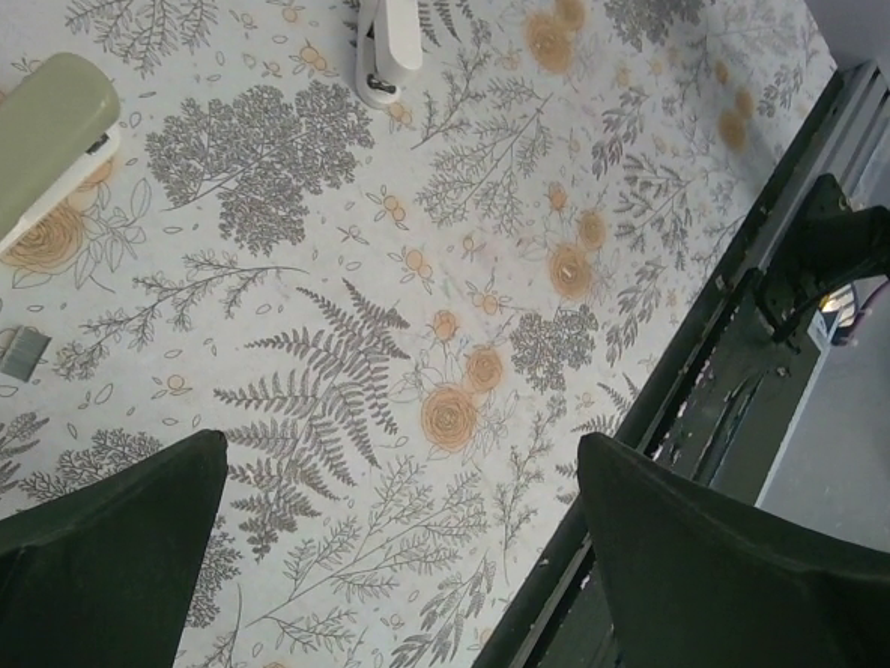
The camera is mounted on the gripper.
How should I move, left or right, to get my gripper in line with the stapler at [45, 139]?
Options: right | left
left
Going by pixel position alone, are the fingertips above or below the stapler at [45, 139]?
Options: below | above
below
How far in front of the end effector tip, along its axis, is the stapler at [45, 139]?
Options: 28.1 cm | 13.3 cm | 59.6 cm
13.3 cm
